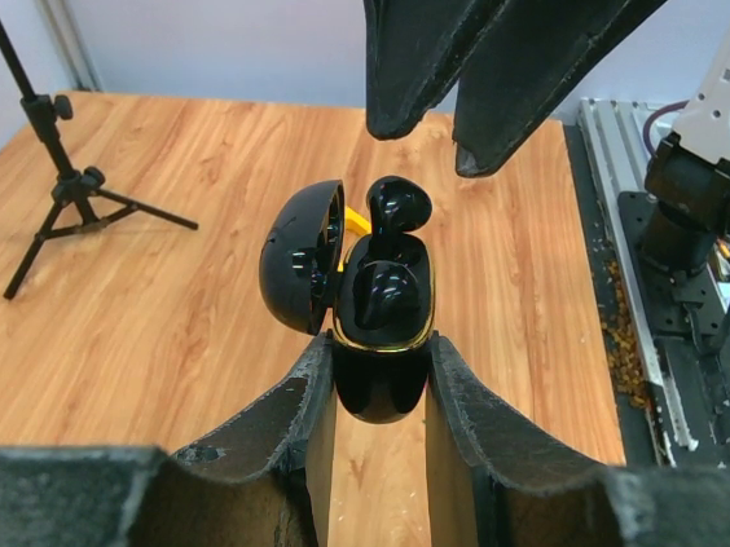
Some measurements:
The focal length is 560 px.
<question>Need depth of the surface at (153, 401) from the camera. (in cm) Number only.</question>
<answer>46.6</answer>
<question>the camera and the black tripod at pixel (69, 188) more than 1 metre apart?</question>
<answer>No.</answer>
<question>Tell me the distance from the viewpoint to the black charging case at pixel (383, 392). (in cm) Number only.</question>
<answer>12.1</answer>
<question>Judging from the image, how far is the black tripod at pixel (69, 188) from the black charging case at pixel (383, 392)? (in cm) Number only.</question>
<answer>53.0</answer>
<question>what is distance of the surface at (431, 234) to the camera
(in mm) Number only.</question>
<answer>594</answer>
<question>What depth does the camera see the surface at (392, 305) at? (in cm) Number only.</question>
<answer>11.8</answer>
